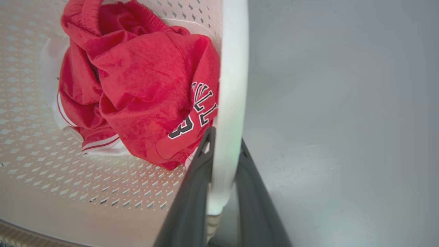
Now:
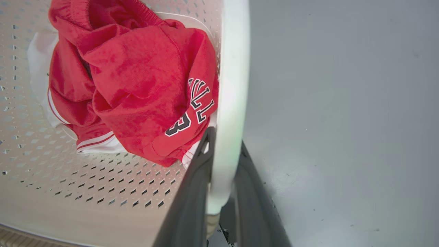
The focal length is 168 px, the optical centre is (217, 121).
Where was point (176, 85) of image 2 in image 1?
moved
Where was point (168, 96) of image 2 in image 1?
moved
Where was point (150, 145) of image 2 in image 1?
moved
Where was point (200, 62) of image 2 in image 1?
moved
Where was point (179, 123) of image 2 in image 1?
moved
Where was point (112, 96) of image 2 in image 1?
moved
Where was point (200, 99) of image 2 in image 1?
moved
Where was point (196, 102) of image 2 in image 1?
moved
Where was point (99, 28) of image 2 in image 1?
moved
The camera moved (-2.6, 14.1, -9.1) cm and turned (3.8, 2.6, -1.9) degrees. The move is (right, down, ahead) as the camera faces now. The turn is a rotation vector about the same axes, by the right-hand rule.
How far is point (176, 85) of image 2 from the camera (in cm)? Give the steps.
Same point in image 1: it moved, so can't triangulate
Depth ≈ 17.7 cm
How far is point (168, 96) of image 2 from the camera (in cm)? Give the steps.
Same point in image 1: it moved, so can't triangulate
Depth ≈ 17.5 cm
